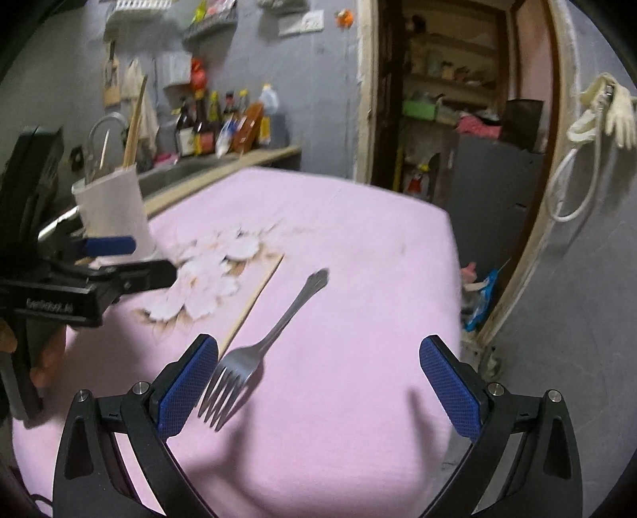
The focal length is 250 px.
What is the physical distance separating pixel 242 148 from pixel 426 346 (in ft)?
2.752

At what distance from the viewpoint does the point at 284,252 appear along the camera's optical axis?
0.282 metres

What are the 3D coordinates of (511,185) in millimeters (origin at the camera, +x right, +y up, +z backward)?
(906, 375, -817)

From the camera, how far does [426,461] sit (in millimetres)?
104

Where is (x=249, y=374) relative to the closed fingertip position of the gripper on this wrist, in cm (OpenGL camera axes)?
(-4.6, -3.6, -1.8)

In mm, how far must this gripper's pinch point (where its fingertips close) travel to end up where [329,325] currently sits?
69

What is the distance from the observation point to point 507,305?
30.68 inches

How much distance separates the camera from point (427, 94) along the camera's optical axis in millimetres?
1367

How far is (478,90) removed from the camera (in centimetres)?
117.9

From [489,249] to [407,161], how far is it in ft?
3.577

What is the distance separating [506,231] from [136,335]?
54.01 inches

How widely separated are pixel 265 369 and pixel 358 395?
2.68 inches

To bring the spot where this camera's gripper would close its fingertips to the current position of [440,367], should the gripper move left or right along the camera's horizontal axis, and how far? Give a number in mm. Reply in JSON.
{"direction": "right", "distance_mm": 50}

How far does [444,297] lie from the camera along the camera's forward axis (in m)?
0.218

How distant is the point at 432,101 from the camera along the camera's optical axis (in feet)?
4.492

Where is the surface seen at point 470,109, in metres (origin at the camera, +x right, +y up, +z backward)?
(1.168, 1.180, -1.288)

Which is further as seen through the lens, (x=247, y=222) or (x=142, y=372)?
(x=247, y=222)

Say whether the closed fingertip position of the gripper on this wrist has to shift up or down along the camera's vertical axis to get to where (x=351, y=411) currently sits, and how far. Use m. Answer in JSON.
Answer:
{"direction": "down", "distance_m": 0.057}

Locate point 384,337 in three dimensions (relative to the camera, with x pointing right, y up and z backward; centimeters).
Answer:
(5.4, -5.7, -18.3)

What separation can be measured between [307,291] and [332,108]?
72.8 centimetres

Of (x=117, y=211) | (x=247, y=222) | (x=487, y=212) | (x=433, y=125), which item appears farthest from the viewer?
(x=433, y=125)

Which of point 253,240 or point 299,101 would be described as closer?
point 253,240

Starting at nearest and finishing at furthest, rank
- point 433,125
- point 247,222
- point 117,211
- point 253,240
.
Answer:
1. point 117,211
2. point 253,240
3. point 247,222
4. point 433,125

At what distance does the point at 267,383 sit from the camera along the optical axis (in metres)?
0.154

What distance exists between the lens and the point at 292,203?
1.262ft

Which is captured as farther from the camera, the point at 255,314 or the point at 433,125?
the point at 433,125

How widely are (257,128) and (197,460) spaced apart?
0.879m
